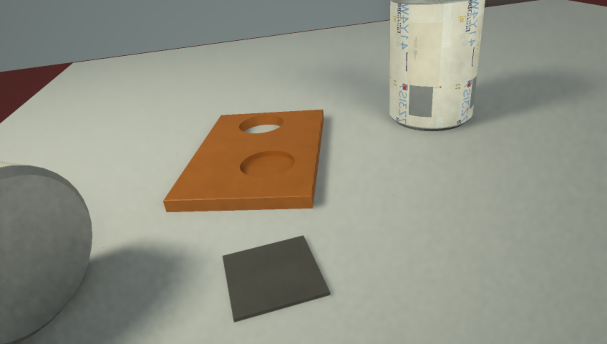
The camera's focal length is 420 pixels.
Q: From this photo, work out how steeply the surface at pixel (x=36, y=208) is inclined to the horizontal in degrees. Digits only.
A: 90
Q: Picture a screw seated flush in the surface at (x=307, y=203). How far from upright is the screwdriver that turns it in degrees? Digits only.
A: 90
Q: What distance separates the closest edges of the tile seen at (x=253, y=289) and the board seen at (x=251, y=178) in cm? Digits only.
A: 3
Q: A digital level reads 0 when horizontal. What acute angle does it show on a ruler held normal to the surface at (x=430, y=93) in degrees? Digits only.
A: 0
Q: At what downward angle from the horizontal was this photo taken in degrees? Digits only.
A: 29
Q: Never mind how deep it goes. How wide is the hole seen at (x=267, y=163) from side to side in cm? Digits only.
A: 4
